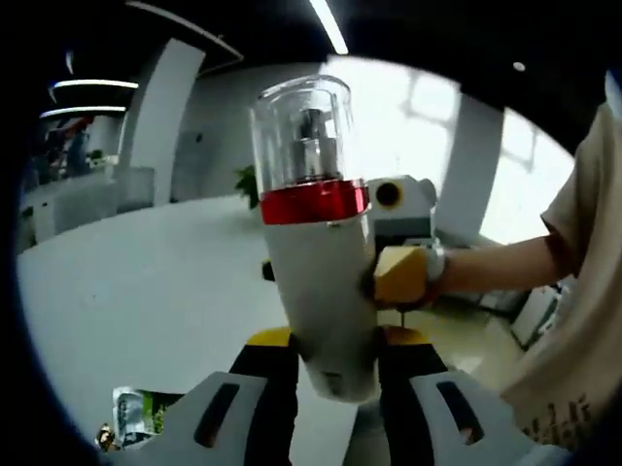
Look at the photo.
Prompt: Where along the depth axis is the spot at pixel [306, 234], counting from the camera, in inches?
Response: 2.8 in.

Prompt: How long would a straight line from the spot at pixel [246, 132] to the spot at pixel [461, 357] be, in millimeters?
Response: My estimate is 3399 mm.

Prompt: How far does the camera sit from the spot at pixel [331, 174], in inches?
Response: I'd estimate 2.8 in.

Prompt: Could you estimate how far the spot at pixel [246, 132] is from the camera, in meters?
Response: It's 2.235 m away.

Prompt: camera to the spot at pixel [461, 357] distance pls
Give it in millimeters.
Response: Approximately 1311 mm.

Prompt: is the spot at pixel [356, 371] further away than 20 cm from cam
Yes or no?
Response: No

